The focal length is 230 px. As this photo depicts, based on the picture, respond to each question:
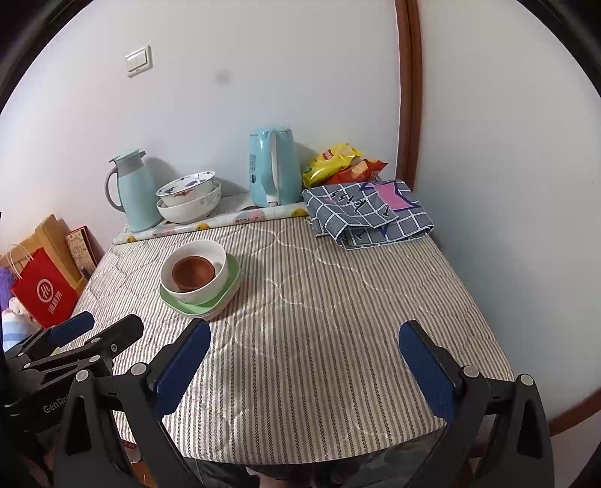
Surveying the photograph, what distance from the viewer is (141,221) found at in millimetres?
561

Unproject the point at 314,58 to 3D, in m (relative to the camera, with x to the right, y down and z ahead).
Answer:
(0.028, -0.561, 0.479)

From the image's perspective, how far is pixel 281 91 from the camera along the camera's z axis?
53.7cm

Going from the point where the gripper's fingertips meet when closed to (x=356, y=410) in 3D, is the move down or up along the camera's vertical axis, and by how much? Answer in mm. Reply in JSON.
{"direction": "down", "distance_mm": 157}

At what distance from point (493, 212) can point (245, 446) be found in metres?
0.616

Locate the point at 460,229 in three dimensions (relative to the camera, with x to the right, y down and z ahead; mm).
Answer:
(415, -71, 517)

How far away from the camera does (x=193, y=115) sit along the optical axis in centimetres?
53.1

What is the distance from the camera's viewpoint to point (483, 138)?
0.349 metres

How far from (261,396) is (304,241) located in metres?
0.324

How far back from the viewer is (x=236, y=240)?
1.679ft

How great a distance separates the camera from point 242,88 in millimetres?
511

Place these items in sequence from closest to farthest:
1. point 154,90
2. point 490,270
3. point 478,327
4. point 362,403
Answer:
point 362,403
point 478,327
point 490,270
point 154,90

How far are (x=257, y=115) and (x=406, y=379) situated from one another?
2.332 ft

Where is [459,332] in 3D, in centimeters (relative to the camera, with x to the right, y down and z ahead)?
(25.1, 12.4, 30.2)

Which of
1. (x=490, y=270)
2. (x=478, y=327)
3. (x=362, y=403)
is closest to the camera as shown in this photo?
(x=362, y=403)

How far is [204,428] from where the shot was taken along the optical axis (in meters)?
0.217

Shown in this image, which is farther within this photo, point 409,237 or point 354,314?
point 409,237

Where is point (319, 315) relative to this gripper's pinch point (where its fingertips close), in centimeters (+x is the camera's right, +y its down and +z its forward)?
(2.2, 5.7, 22.3)

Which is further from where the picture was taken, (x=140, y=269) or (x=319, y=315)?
(x=140, y=269)

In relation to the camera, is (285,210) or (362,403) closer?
(362,403)

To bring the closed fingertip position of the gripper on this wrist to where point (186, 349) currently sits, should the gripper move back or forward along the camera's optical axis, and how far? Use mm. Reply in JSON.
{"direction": "back", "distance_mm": 45}

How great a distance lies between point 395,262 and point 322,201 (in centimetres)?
20.0

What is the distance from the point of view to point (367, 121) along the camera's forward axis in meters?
0.619

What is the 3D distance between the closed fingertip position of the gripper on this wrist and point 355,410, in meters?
0.201

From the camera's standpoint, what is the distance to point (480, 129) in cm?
34.7

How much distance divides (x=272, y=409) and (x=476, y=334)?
0.336m

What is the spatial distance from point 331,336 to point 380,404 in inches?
4.86
